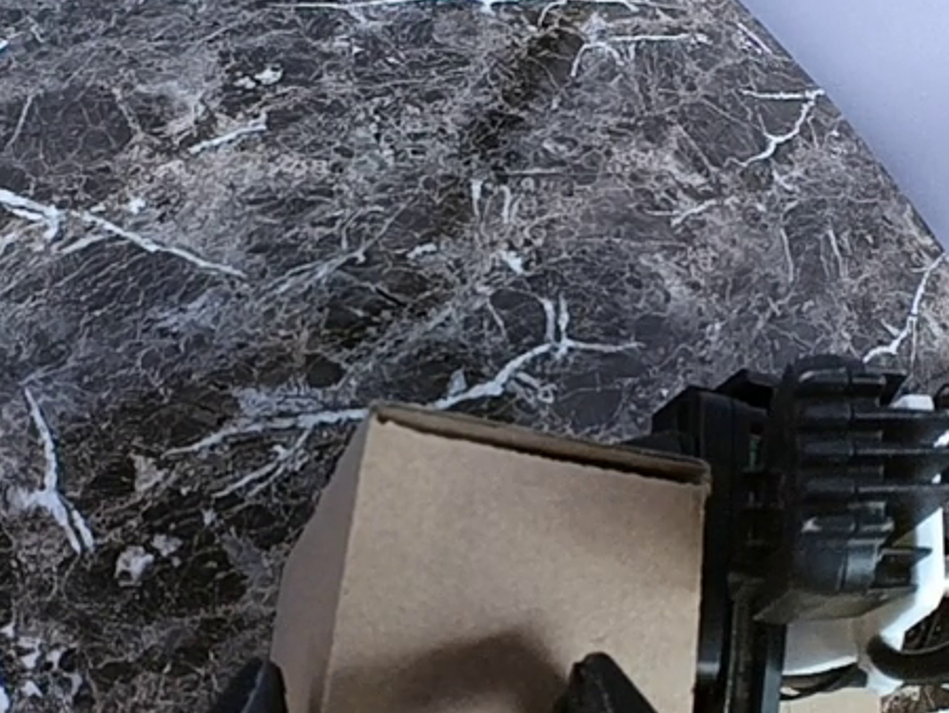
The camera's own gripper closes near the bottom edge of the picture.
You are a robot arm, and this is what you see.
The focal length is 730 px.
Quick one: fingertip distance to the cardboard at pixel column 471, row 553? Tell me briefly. My estimate: 24 millimetres.
